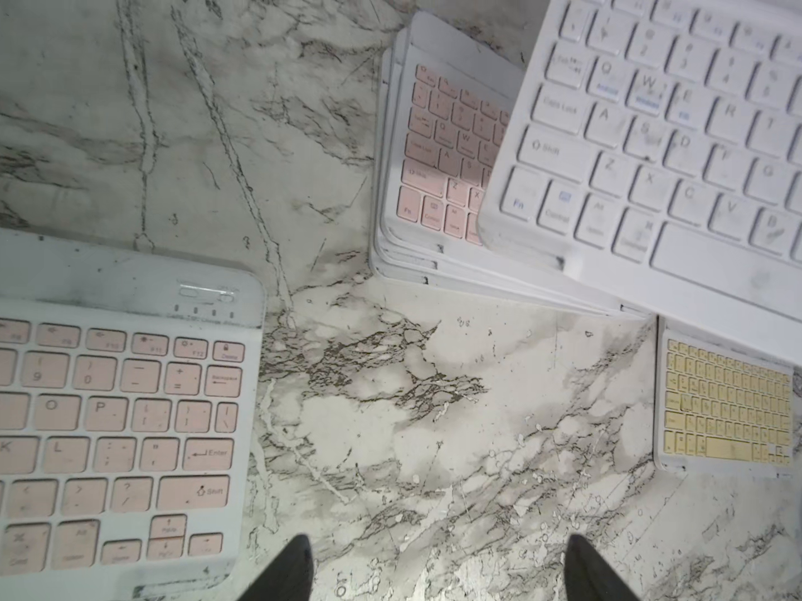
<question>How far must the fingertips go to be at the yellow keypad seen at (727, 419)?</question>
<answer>42.9 centimetres</answer>
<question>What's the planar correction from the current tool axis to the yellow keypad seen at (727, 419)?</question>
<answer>31.2 centimetres to the right; 15.7 centimetres down</answer>
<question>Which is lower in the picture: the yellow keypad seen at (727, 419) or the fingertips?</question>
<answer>the fingertips</answer>
